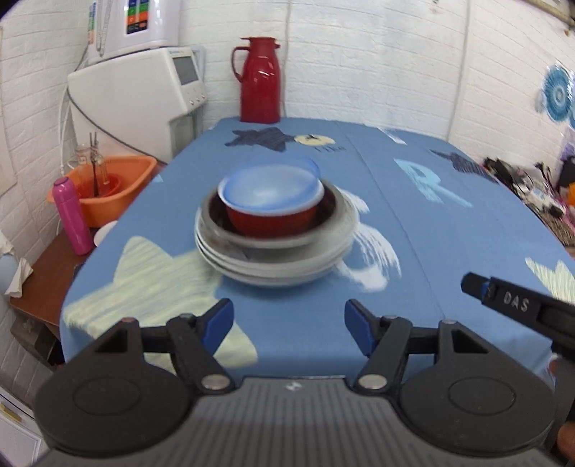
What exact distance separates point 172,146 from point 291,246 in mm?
697

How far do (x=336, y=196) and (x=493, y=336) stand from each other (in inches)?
9.40

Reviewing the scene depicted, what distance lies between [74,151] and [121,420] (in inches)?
32.08

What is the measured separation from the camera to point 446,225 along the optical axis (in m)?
0.386

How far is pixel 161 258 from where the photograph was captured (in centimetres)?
28.7

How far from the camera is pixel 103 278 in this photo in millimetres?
251

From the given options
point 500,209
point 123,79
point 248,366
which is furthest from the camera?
point 123,79

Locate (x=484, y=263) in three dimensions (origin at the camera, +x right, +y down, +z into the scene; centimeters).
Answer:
(27.3, 3.6, 31.8)

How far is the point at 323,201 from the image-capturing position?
0.930 ft

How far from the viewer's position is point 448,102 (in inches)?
32.73

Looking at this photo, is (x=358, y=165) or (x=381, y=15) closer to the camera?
(x=358, y=165)

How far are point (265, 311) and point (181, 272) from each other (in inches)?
4.19

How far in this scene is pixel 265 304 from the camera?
25.1cm

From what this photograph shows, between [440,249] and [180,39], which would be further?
[180,39]

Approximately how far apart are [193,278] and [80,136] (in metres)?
0.837

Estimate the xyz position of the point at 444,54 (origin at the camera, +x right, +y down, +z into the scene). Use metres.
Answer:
(0.553, -0.695, 0.712)

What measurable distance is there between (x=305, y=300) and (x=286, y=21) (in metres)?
0.897

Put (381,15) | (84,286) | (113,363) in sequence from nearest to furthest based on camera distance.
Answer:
(113,363), (84,286), (381,15)

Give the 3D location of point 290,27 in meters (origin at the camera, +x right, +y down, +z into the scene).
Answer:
(-0.021, -0.713, 0.694)

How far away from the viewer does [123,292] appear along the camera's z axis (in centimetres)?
24.1

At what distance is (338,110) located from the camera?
2.901 ft

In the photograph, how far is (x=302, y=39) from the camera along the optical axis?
725mm

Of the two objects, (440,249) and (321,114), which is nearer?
(440,249)
